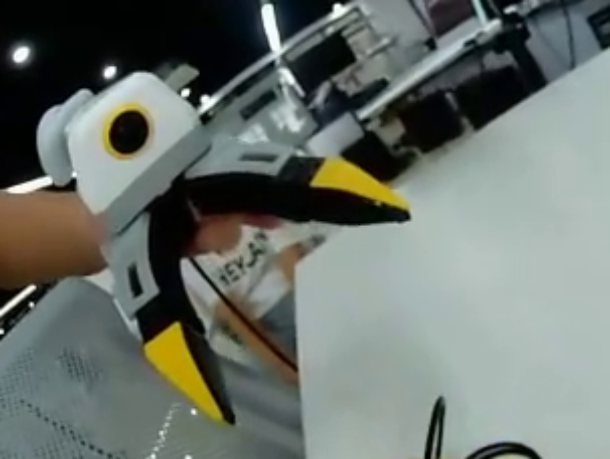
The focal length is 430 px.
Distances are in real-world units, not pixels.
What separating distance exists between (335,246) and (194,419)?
299 mm

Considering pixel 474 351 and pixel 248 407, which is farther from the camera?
pixel 248 407

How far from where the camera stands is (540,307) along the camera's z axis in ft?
0.624

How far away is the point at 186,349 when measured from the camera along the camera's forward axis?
158 mm

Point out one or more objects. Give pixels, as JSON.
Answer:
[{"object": "thin black rubber ring", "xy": [439, 423]}]

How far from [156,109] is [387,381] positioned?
0.196 metres

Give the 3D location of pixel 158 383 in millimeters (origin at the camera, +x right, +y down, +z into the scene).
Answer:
(-100, 95, 254)

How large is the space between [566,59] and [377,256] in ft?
6.033

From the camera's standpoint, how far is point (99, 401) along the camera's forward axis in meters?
0.221

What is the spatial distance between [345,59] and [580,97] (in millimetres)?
3099

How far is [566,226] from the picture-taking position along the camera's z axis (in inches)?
9.03

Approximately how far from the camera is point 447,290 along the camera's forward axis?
0.265 meters

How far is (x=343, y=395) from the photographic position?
0.248 metres

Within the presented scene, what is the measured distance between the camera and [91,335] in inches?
10.10

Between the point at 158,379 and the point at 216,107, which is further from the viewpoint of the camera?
the point at 216,107

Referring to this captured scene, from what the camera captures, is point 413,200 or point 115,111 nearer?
point 115,111

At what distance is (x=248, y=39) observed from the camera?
14.278ft

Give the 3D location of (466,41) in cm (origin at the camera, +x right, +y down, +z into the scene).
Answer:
(21.3, -27.3, 53.4)
